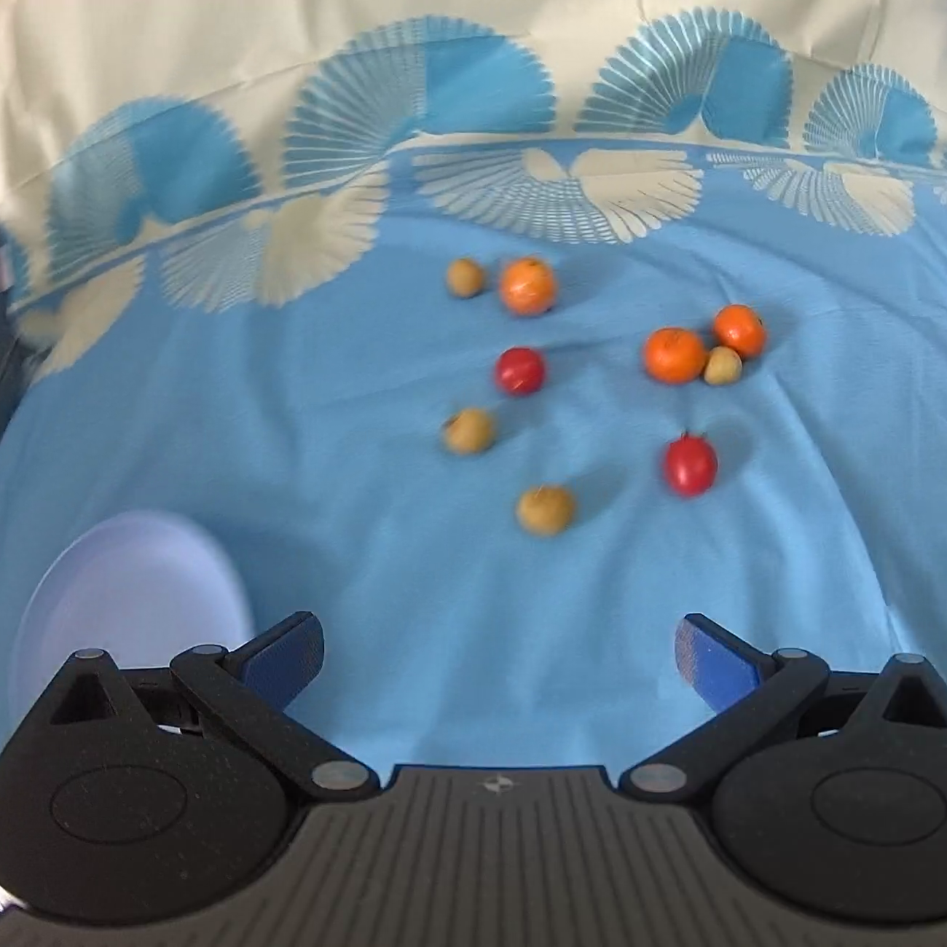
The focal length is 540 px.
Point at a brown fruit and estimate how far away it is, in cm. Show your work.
Pixel: (544, 508)
Edge pixels: (516, 510), (575, 510)
Span in the image = 575 - 516 = 59 px
Actual span ≈ 2.9 cm
Depth = focal length * actual span / span in the image = 540 * 2.9 / 59 = 26.5 cm
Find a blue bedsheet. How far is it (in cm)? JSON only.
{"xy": [904, 494], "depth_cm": 27.0}
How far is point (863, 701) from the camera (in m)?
0.07
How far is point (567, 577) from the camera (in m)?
0.27
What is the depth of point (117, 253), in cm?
42.7
